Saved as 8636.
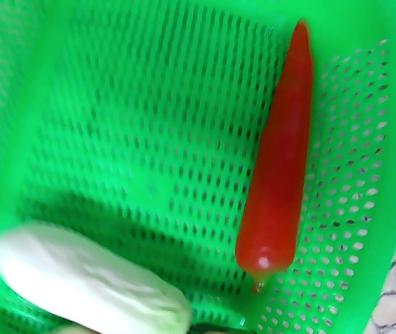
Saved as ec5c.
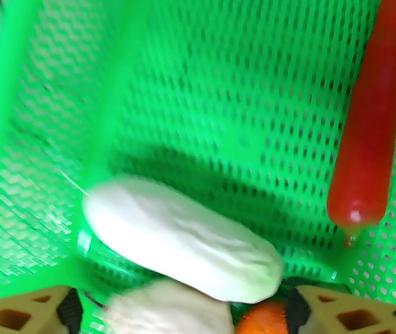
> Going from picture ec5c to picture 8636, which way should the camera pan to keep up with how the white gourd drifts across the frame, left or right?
Left.
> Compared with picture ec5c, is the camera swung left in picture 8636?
No.
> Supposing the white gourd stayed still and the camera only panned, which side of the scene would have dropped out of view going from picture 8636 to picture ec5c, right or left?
Right.
